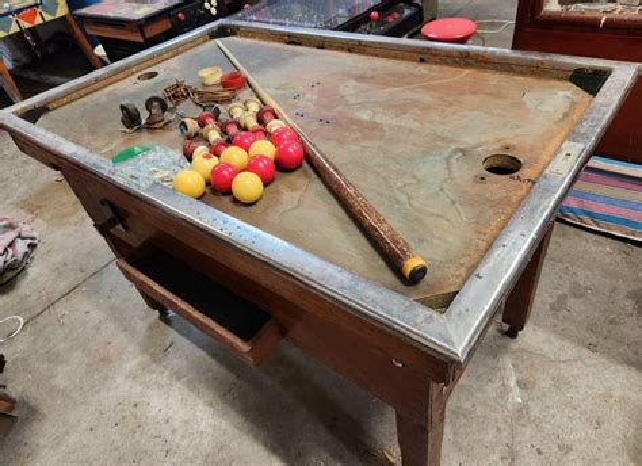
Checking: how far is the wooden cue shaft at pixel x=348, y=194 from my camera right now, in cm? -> 112.5 centimetres.
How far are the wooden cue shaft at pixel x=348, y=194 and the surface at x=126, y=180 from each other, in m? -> 0.471 metres.
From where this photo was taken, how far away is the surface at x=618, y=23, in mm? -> 1684 millimetres.
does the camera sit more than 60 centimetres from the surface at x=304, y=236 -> Yes.
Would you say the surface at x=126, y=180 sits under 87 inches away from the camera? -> Yes.
